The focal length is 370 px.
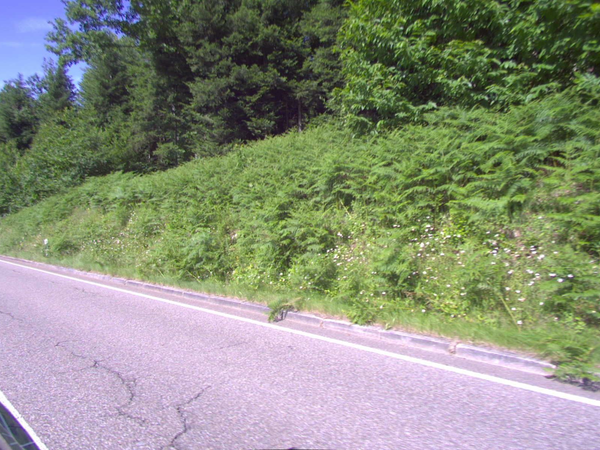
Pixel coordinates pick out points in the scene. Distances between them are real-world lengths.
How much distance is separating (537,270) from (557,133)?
2.91 metres

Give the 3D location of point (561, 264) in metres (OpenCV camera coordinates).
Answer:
(3.47, 0.52, 5.02)

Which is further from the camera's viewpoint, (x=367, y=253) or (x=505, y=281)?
(x=367, y=253)

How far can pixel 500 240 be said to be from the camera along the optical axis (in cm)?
565

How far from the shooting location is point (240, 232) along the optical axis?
397 inches

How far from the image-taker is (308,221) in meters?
8.69

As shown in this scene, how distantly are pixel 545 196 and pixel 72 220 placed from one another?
2081cm

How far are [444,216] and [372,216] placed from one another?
1440mm

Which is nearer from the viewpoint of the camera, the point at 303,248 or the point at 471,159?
the point at 471,159

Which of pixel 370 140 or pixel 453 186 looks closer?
pixel 453 186

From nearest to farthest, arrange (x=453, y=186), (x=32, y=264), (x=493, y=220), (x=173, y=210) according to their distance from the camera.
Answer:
(x=493, y=220) < (x=453, y=186) < (x=173, y=210) < (x=32, y=264)

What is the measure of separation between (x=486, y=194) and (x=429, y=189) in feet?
3.10

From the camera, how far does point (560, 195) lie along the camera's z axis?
587 centimetres

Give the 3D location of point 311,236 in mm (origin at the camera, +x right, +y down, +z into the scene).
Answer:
(231, 236, 7579)

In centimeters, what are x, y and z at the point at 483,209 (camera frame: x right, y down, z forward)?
(277, -23, 568)

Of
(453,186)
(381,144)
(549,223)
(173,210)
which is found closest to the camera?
(549,223)

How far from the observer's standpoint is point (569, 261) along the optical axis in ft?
15.1

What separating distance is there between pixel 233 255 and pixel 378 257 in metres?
3.96

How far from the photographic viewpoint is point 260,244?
9.14m

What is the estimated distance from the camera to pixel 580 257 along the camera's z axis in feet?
14.8

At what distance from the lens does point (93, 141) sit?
86.7ft

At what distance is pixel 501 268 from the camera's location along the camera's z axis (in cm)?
494

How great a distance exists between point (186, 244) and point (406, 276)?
543 centimetres
